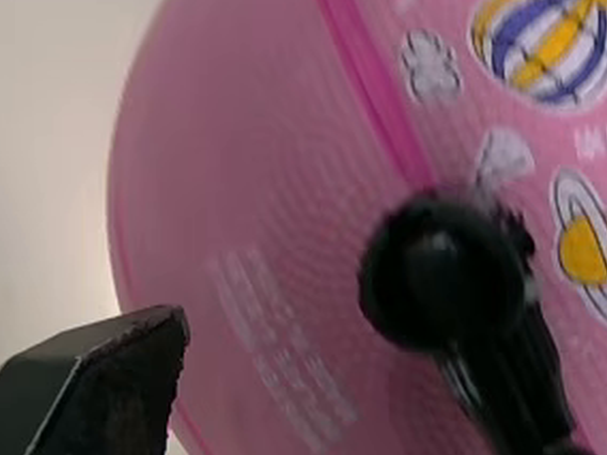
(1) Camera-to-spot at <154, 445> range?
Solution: 9.0 centimetres.
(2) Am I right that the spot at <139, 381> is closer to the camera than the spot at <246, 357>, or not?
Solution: Yes.
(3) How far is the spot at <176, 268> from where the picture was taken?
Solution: 11.6 centimetres.
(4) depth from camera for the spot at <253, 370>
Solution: 10.9 centimetres.
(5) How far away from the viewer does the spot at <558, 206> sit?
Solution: 9.5 centimetres.
